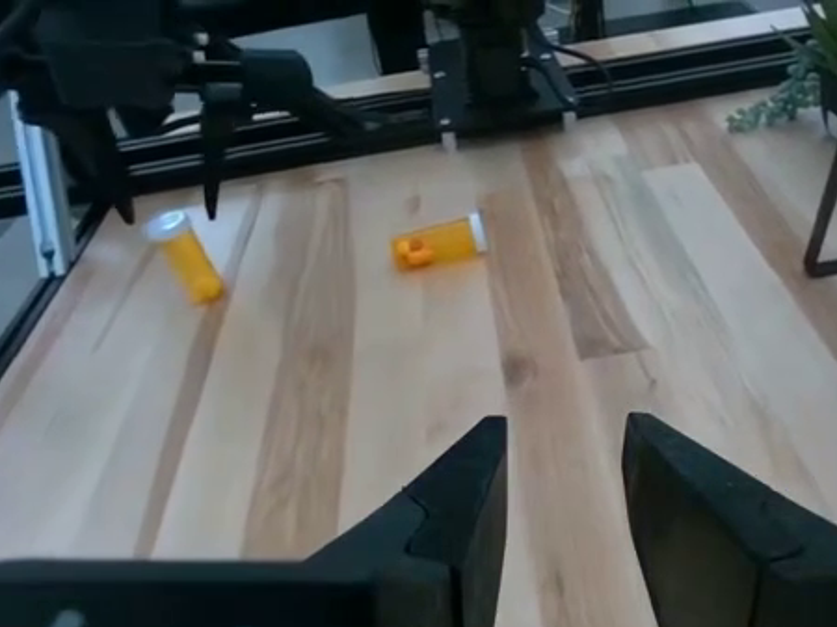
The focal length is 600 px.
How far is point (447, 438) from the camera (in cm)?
31.4
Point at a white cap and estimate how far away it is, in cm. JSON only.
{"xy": [170, 224], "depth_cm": 38.0}
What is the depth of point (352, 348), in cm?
37.1
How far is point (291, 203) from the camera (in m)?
0.506
